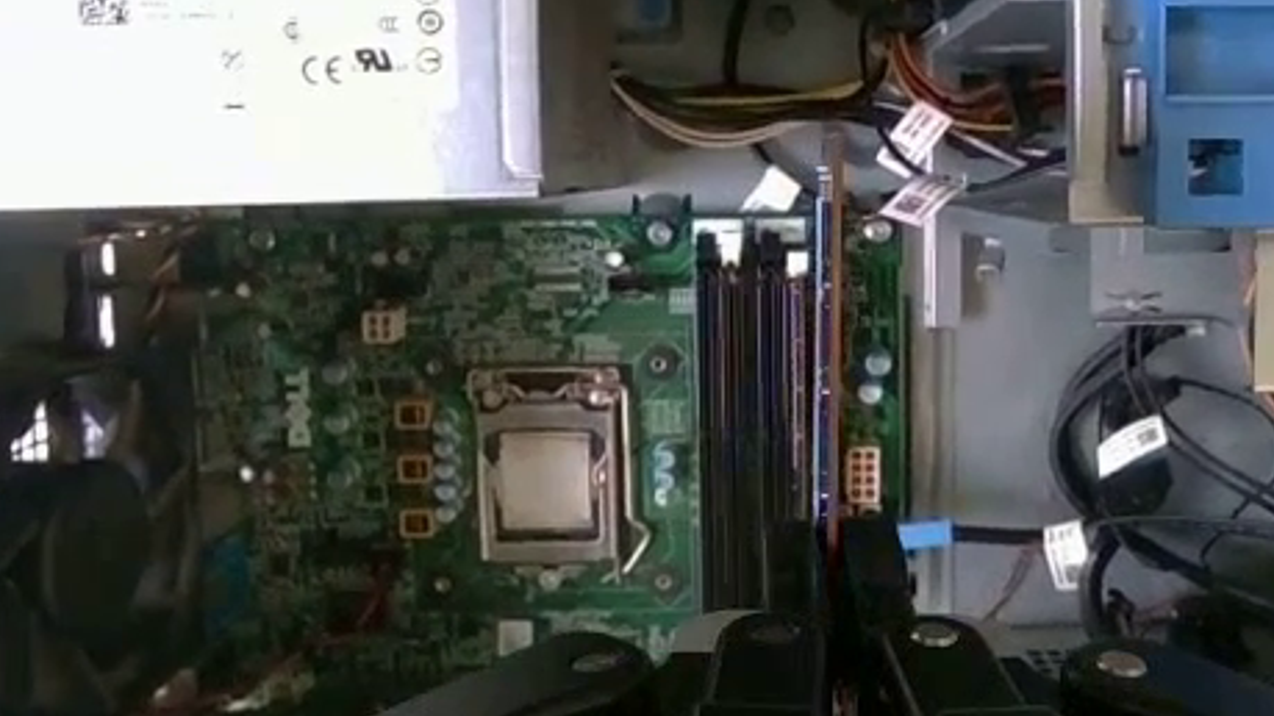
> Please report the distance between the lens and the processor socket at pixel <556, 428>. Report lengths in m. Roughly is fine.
0.36 metres
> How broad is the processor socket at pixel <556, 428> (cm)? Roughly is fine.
5 centimetres
